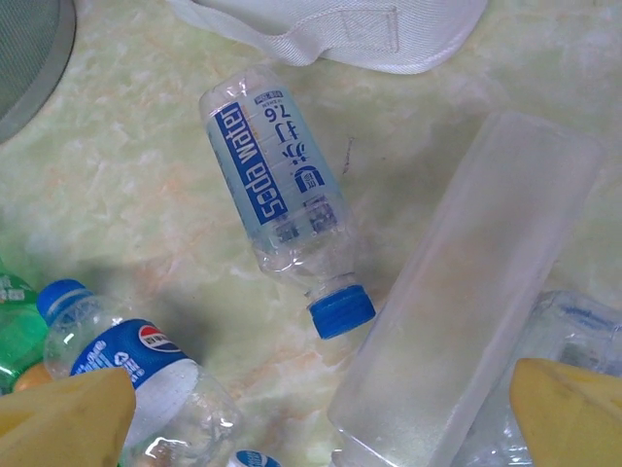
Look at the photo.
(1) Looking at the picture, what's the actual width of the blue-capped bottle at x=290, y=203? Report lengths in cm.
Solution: 5.3
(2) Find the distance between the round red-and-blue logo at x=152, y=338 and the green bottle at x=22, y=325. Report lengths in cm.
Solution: 9.8
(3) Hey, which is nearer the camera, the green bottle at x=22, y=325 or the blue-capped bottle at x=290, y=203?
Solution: blue-capped bottle
